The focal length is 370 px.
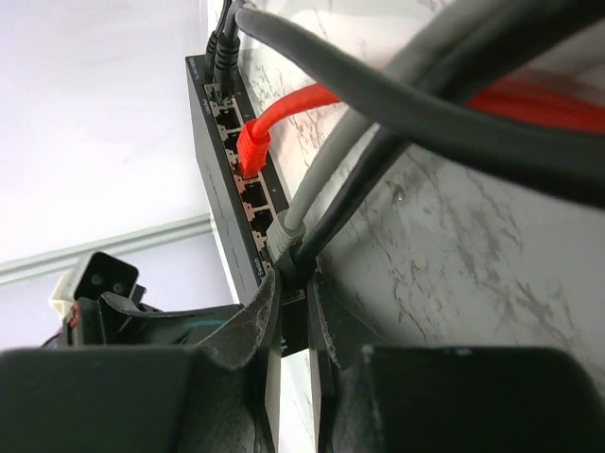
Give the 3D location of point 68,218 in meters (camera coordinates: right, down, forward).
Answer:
(-0.312, -0.012, 0.492)

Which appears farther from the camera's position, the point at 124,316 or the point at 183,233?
the point at 183,233

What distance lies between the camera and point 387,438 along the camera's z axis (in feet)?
0.108

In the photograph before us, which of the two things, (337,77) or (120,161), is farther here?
(120,161)

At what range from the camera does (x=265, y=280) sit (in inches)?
5.14

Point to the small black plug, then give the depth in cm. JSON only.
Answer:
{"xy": [291, 276], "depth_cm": 13.8}

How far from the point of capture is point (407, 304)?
9.6cm

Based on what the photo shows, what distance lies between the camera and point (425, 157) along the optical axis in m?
0.074

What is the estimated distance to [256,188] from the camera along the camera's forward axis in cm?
17.3

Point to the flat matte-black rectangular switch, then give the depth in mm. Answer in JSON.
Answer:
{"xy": [225, 179], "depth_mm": 175}

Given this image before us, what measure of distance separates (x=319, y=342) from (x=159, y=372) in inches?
2.09

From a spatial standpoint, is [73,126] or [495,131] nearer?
[495,131]

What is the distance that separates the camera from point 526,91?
5.0 cm

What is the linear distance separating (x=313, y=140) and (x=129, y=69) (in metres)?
0.228

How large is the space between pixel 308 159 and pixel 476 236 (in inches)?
3.08

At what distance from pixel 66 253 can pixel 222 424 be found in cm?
65.8

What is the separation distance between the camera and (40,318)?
1.988 feet

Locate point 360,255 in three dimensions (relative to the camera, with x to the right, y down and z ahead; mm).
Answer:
(19, 9, 115)

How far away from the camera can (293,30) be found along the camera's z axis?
71 mm
